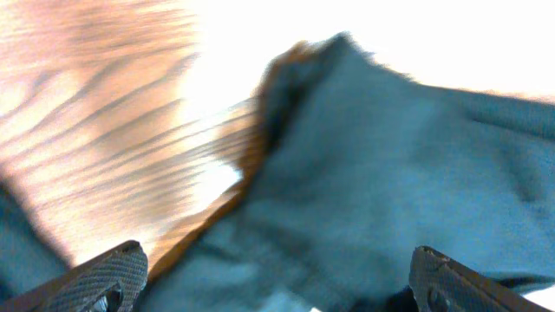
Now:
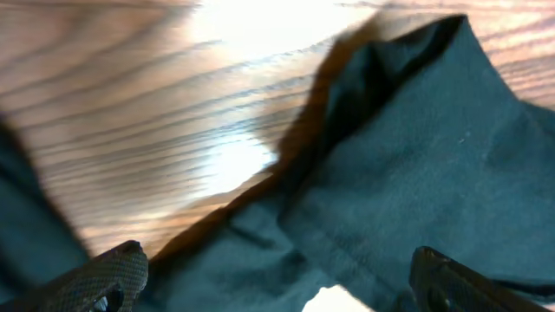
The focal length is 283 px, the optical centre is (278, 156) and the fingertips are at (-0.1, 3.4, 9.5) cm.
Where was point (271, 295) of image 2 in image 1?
[251, 308]
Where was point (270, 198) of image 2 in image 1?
[235, 214]
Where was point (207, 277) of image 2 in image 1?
[186, 295]
